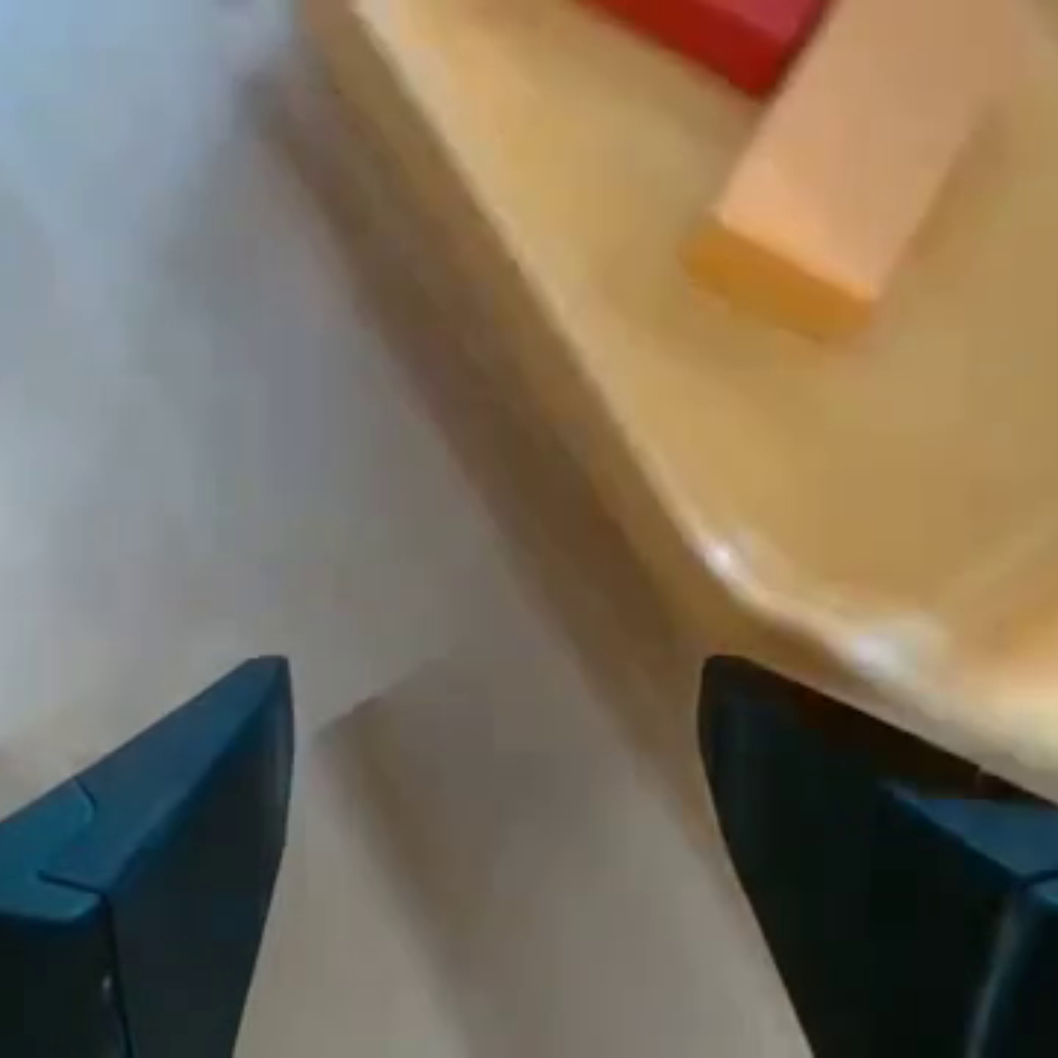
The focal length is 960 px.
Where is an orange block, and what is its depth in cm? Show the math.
Pixel: (900, 74)
Endpoints: (778, 95), (939, 188)
Apparent size = √((939 − 778)² + (188 − 95)²) = 186 px
Real size ≈ 3.1 cm
Depth = focal length × real size / apparent size = 960 × 3.1 / 186 = 16.0 cm
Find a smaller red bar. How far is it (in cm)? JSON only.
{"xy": [756, 48], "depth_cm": 16.4}
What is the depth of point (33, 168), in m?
0.175
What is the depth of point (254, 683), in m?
0.098
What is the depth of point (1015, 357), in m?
0.156
